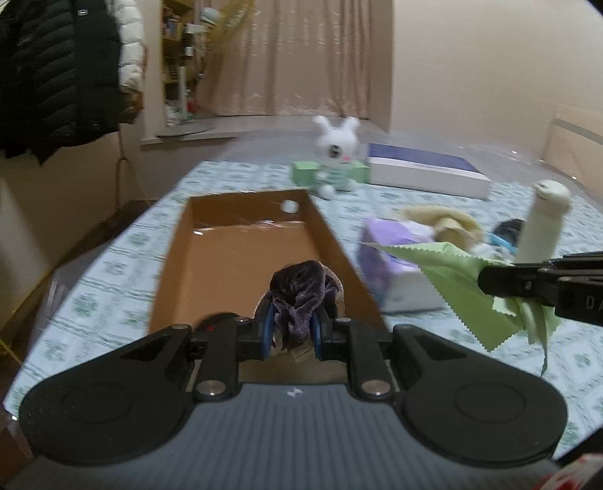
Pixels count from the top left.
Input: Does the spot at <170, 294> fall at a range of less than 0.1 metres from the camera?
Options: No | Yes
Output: No
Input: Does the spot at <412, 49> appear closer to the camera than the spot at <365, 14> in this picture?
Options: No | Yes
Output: Yes
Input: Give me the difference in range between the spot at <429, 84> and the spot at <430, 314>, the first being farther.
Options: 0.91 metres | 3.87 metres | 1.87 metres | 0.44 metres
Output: 0.91 metres
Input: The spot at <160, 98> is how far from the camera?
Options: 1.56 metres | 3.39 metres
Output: 1.56 metres
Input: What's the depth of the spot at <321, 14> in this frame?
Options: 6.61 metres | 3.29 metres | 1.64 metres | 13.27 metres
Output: 1.64 metres
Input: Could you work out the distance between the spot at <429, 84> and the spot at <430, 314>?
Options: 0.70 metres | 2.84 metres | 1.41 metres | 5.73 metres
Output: 1.41 metres
